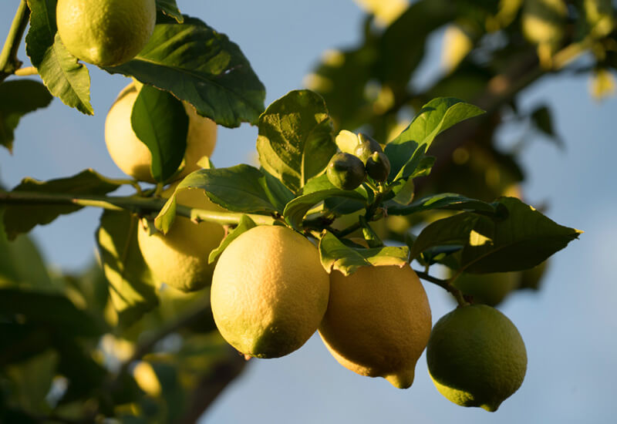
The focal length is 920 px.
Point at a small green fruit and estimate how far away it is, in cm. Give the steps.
Location: (345, 171)
Endpoints: (329, 163), (362, 180)
Size in the image = sqrt((362 - 329)**2 + (180 - 163)**2) = 37 px
True size ~ 2.0 cm
Depth = focal length * true size / size in the image = 920 * 2.0 / 37 = 49.7 cm
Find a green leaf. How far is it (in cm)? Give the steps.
Location: (199, 72)
Endpoints: (148, 44), (262, 104)
Size in the image = sqrt((262 - 148)**2 + (104 - 44)**2) = 129 px
True size ~ 8.3 cm
Depth = focal length * true size / size in the image = 920 * 8.3 / 129 = 59.2 cm
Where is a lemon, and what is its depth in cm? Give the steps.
Location: (269, 292)
Endpoints: (258, 357), (278, 226)
Size in the image = sqrt((278 - 258)**2 + (357 - 226)**2) = 133 px
True size ~ 7.0 cm
Depth = focal length * true size / size in the image = 920 * 7.0 / 133 = 48.4 cm
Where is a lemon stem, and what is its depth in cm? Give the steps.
Location: (444, 286)
Endpoints: (413, 270), (468, 302)
Size in the image = sqrt((468 - 413)**2 + (302 - 270)**2) = 64 px
True size ~ 3.9 cm
Depth = focal length * true size / size in the image = 920 * 3.9 / 64 = 56.1 cm
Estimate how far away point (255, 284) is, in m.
0.487
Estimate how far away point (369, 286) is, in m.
0.513
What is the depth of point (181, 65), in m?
0.595
